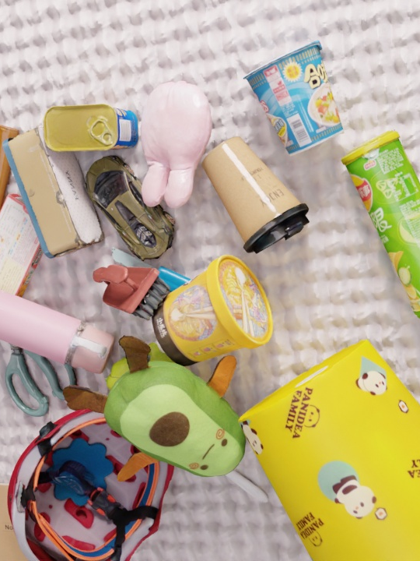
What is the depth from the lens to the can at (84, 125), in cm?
92.8
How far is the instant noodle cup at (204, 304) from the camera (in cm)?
88.8
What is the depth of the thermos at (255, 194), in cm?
88.0
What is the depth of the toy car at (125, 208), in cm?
95.5
